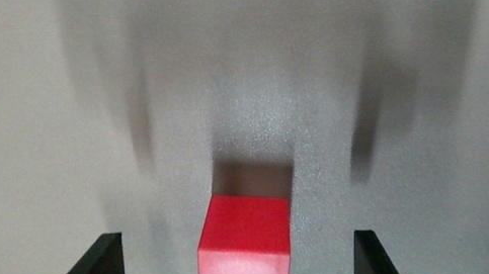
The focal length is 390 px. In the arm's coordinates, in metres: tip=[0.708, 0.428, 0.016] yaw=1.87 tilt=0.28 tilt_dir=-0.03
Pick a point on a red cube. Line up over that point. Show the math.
Red cube: at (243, 253)
Going straight down, the gripper lands at: (238, 238)
Offset right in the image ≈ 0.005 m
Offset up in the image ≈ 0.010 m (as if seen from straight overhead; perspective puts the point's pixel below the landing spot)
Image right, in the arm's axes = (cos(yaw), sin(yaw)) = (cos(1.87), sin(1.87)) = (-0.295, 0.956)
Image up, in the arm's axes = (-sin(yaw), cos(yaw)) = (-0.956, -0.295)
Move = offset right × image right + offset up × image up = 0.005 × (-0.295, 0.956) + 0.010 × (-0.956, -0.295) = (-0.011, 0.002) m
Target = tip + move = (0.708, 0.428) + (-0.011, 0.002) = (0.697, 0.430) m
Length of the move = √((-0.011)² + 0.002²) = 0.011 m
Lined up before the move (within 0.02 m)? 0.011 < 0.02, so yes
